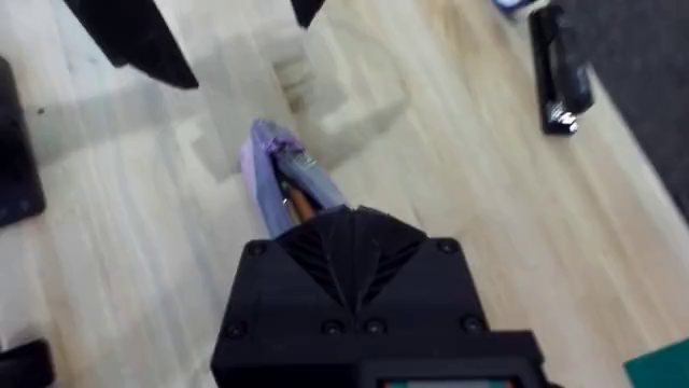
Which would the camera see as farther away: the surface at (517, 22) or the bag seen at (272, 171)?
The surface at (517, 22)

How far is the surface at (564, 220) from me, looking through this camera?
47.9 centimeters

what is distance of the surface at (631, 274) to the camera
46.8 centimeters

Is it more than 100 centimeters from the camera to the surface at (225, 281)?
No

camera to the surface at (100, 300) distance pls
40.9 centimeters

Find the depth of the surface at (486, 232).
46.5 centimeters

